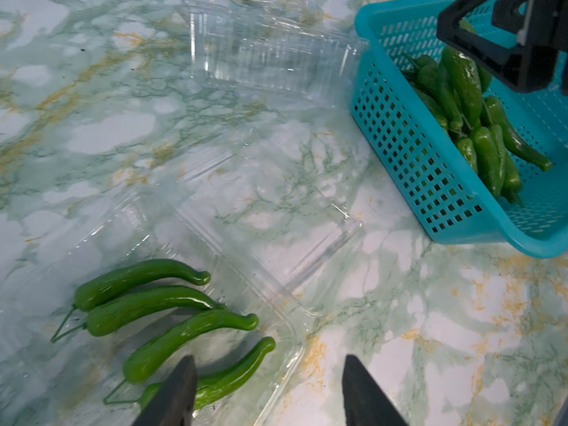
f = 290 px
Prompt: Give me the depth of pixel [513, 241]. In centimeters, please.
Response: It's about 23.1 cm away.

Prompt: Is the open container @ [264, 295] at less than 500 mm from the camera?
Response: Yes.

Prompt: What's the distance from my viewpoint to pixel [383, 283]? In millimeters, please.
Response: 295 mm, roughly.

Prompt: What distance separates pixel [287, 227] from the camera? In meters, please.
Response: 0.291 m from the camera.

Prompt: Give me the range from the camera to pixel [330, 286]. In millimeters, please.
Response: The camera is 280 mm from pixel [330, 286].

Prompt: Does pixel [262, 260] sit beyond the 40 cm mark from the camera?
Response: No.

